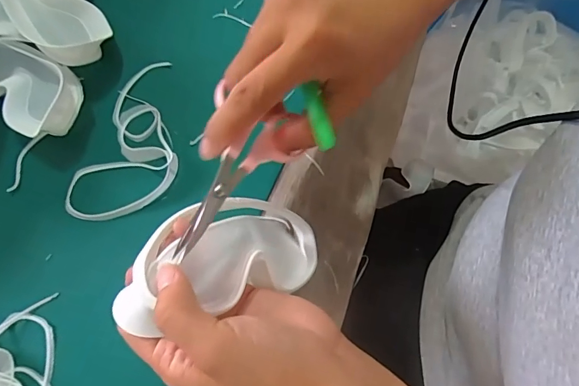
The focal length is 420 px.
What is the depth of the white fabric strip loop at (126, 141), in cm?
33.0
